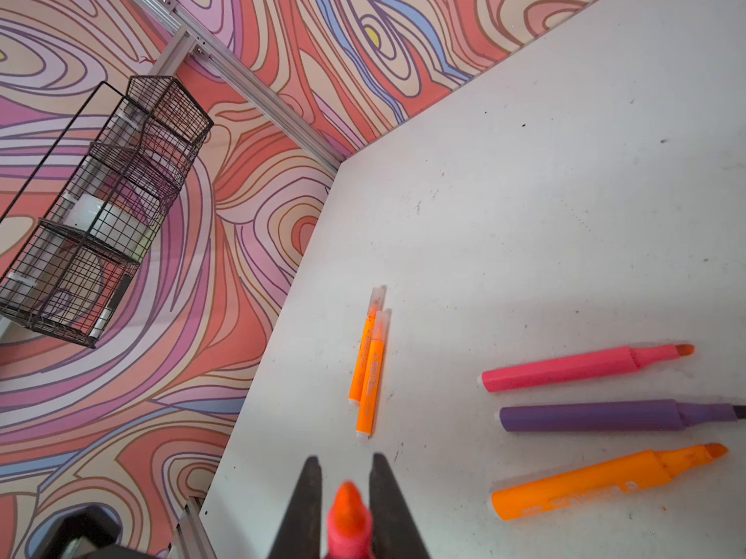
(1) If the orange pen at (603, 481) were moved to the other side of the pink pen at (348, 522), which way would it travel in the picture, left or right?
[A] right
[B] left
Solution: B
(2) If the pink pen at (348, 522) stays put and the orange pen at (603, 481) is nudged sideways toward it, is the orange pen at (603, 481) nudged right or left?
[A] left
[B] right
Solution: A
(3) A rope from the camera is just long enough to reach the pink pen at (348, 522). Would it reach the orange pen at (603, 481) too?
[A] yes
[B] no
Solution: B
